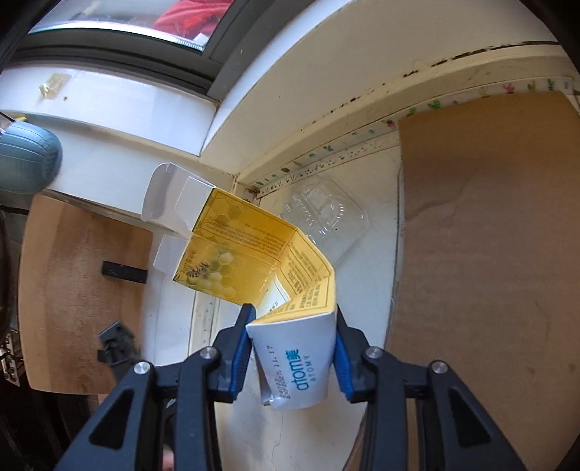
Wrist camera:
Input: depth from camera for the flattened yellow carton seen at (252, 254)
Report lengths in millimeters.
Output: 171 millimeters.
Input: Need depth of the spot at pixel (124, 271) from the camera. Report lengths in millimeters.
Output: 286 millimeters.
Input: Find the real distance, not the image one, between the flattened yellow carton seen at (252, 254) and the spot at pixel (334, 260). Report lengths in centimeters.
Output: 7.8 centimeters.
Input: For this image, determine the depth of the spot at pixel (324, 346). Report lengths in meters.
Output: 0.090 meters.
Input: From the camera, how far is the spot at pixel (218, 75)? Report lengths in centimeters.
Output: 29.4 centimeters.
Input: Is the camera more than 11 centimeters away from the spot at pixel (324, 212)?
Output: Yes.
